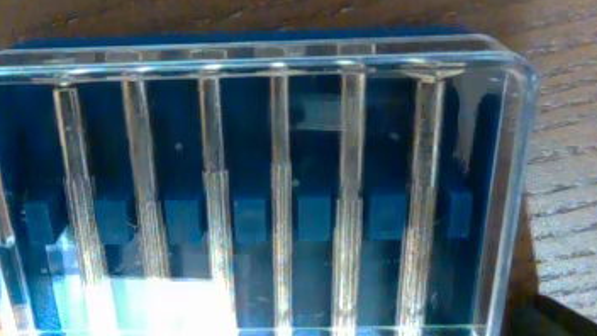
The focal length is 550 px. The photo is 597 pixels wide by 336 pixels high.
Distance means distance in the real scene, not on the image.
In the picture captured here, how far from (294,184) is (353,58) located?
0.068ft

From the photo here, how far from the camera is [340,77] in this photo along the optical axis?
0.07m

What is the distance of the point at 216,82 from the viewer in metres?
0.07

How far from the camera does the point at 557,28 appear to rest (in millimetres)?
81

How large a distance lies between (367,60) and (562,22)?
0.03 meters

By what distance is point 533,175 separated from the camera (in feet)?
0.30

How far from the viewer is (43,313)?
86 mm

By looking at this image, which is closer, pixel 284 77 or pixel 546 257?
pixel 284 77

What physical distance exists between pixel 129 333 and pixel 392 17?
64 mm

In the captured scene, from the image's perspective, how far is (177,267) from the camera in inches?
3.36

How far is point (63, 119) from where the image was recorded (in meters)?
0.07

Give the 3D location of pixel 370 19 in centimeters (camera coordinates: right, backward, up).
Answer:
(1.0, -7.9, 2.1)

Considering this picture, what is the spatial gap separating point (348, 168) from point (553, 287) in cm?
4.6

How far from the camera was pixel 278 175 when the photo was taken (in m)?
0.08

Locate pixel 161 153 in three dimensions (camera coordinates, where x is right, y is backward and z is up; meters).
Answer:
(-0.020, -0.078, 0.002)

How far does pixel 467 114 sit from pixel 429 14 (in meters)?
0.01

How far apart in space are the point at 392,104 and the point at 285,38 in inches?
0.69

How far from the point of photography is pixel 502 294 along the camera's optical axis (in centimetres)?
9.0

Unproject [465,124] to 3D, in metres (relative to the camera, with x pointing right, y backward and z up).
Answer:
(0.023, -0.080, 0.006)
